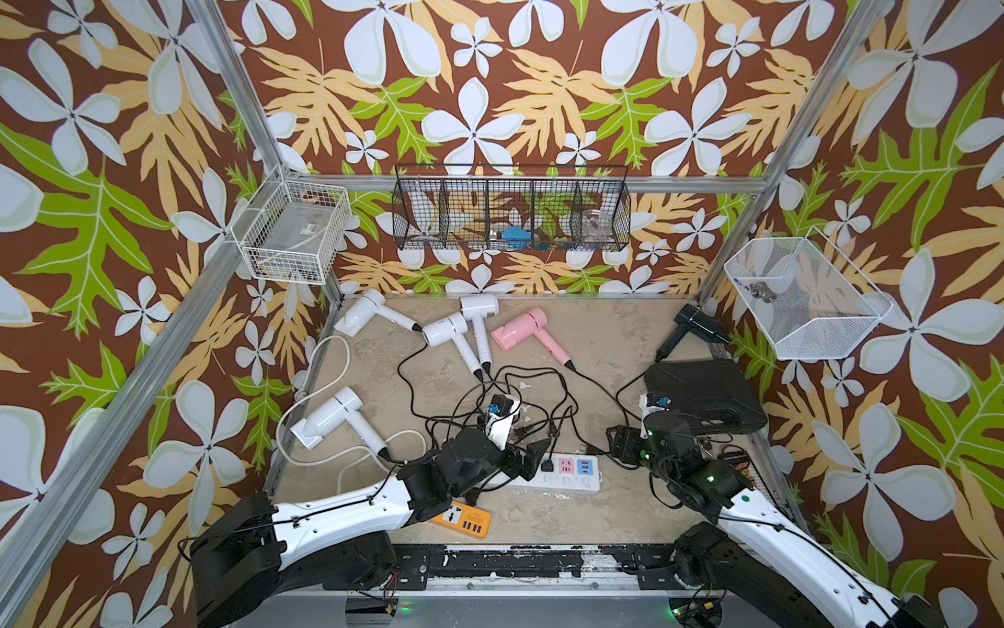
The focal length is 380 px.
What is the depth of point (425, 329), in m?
1.085
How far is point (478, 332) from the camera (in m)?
1.102
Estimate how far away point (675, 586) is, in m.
0.737
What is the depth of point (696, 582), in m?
0.681
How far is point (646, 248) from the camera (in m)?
1.134
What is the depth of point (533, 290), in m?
1.266
